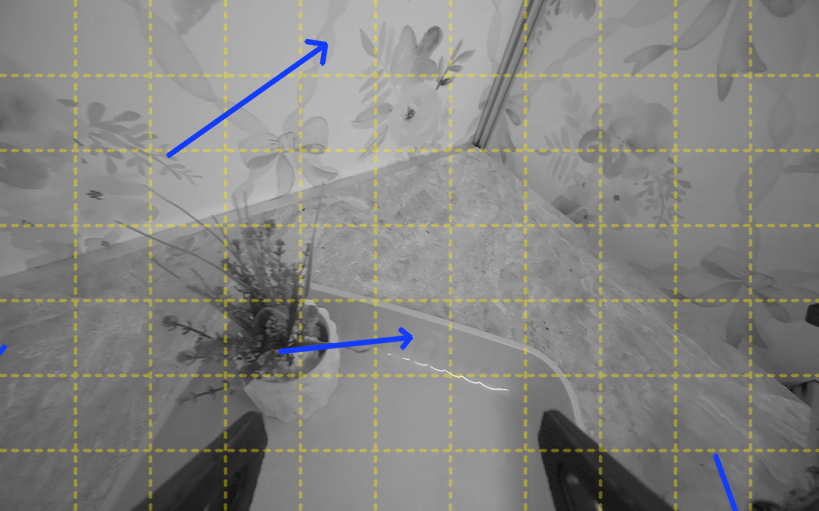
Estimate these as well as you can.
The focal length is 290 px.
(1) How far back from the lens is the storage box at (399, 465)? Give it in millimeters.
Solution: 278
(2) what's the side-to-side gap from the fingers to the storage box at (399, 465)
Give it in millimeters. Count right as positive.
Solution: -4
